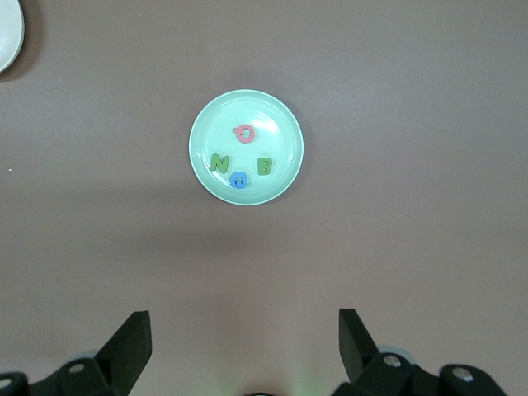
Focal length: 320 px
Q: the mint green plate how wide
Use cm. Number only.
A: 19.8
